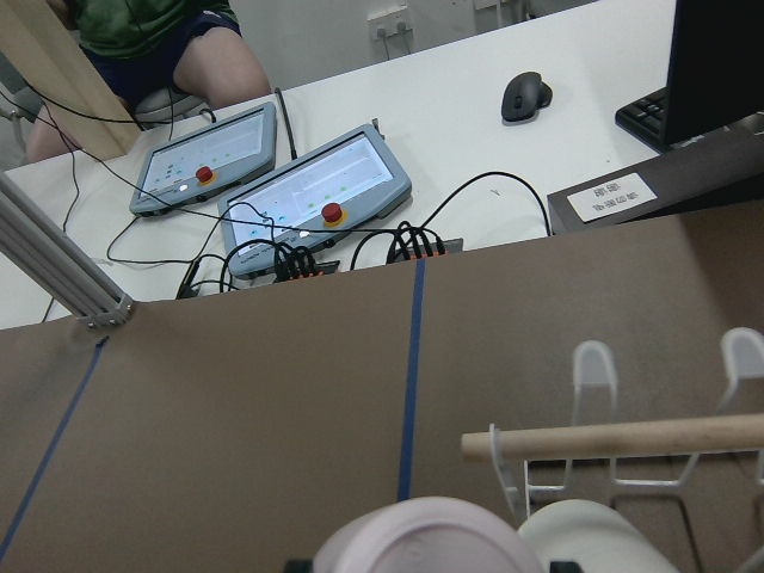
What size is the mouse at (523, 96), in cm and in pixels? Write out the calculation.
True size ≈ 7.8 cm
Endpoints: (501, 113), (542, 82)
Size in the image = √((542 − 501)² + (113 − 82)²) = 51 px
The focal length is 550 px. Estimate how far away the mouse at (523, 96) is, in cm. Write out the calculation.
Distance = focal length × true size / size in the image = 550 × 7.8 / 51 = 84.1 cm
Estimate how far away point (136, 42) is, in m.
1.416
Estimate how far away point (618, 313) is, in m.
0.473
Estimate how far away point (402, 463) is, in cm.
44.8
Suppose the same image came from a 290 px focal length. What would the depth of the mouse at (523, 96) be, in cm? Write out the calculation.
Distance = focal length × true size / size in the image = 290 × 7.8 / 51 = 44.4 cm
